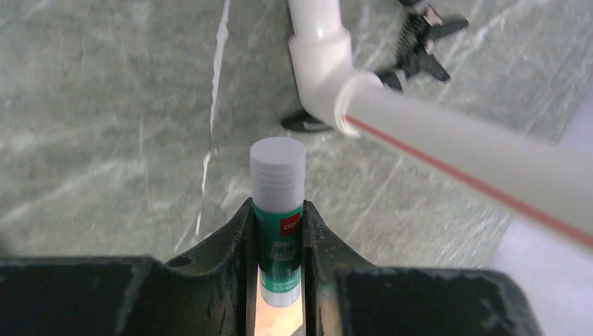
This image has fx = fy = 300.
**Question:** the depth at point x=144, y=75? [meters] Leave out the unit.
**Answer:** 0.142

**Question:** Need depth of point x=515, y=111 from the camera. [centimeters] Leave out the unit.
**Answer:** 37.1

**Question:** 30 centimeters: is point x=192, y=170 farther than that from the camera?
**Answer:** No

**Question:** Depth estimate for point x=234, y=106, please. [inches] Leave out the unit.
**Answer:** 6.8

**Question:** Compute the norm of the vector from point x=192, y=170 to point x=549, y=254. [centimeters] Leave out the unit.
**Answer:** 68.9

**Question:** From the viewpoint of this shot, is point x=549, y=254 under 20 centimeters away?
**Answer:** No

